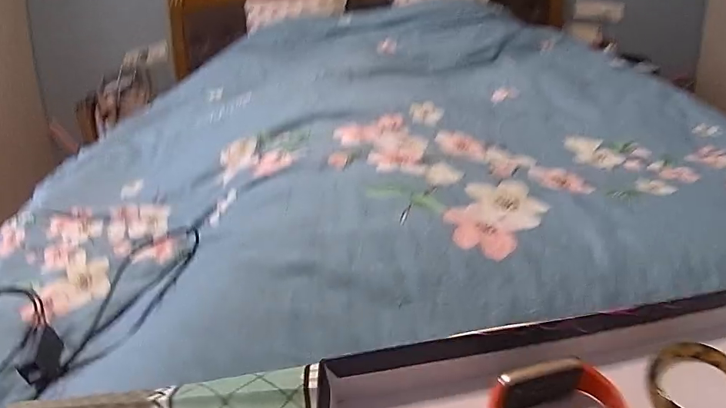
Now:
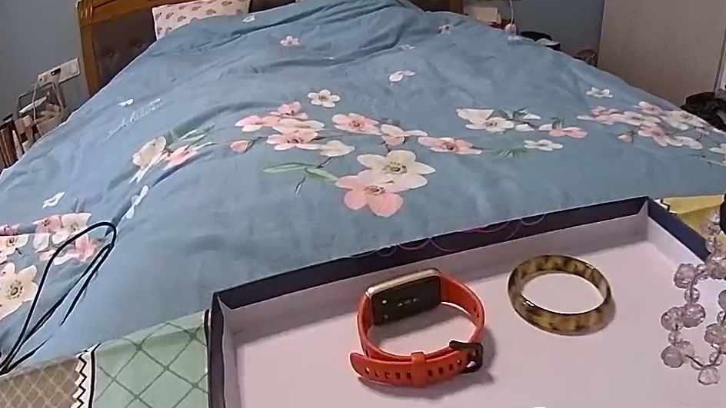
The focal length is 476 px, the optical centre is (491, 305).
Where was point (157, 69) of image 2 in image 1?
[248, 63]
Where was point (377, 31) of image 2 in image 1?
[478, 44]
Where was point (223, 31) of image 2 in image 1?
[318, 30]
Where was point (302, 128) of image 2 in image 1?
[405, 147]
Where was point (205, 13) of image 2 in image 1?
[300, 10]
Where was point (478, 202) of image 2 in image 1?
[595, 251]
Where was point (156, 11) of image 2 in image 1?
[249, 3]
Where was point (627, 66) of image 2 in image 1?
[724, 95]
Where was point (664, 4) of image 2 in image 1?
out of view
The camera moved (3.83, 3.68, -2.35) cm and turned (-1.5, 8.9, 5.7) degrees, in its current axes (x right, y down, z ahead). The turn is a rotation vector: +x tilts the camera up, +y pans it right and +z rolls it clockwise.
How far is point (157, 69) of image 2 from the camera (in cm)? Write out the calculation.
In image 1: (248, 63)
Lens distortion: too large to triangulate
Depth ≈ 112.0 cm
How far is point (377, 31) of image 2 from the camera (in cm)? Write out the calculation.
In image 1: (478, 44)
Lens distortion: too large to triangulate
Depth ≈ 139.3 cm
